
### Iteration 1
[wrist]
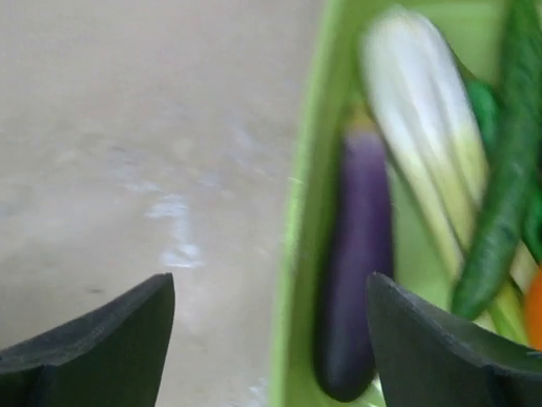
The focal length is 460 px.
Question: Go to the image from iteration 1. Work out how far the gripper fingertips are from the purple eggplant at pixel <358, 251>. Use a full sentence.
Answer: The distance from the fingertips to the purple eggplant at pixel <358, 251> is 15.3 cm.


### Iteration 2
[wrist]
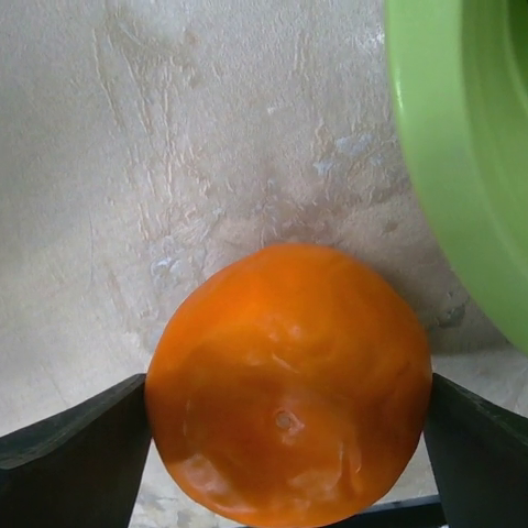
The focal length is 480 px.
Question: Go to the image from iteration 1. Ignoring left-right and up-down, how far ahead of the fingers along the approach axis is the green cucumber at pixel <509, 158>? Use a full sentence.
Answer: The fingertips would draw even with the green cucumber at pixel <509, 158> after a forward move of 11.8 cm.

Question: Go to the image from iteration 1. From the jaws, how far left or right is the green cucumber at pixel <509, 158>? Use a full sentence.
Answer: The horizontal offset in the image from the tool tip to the green cucumber at pixel <509, 158> is 14.2 cm right.

